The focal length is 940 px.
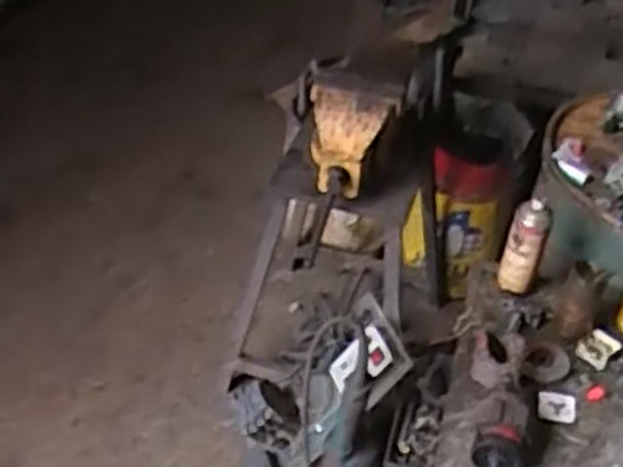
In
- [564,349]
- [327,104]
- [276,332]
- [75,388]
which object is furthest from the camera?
[276,332]

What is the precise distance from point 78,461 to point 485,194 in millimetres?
925

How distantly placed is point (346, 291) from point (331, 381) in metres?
0.338

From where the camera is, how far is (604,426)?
4.751ft

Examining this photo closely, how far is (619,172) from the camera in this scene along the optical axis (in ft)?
5.462

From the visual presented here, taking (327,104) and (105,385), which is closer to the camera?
(327,104)

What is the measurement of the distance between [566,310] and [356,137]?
45.3 cm

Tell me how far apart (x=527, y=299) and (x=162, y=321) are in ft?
2.454

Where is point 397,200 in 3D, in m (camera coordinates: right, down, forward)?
(0.142, -0.054, 1.545)

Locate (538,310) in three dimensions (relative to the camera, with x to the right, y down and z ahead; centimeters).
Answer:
(38.5, 13.0, 159.6)

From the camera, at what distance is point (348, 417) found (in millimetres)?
1447

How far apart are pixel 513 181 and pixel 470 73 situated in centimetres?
36.9

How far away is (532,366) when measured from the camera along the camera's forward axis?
59.48 inches

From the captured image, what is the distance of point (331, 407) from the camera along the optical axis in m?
1.615

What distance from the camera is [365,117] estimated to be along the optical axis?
4.630 feet

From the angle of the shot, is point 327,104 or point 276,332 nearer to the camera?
point 327,104

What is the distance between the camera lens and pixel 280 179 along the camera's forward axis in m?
1.602

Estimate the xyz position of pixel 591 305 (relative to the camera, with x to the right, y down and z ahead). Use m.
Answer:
(0.458, 0.118, 1.544)

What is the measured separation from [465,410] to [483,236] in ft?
1.850

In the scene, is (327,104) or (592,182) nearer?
(327,104)

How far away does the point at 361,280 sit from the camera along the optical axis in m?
1.962

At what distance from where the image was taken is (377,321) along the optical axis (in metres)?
1.593

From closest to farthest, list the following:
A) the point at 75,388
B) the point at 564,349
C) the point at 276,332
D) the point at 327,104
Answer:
the point at 327,104 → the point at 564,349 → the point at 75,388 → the point at 276,332
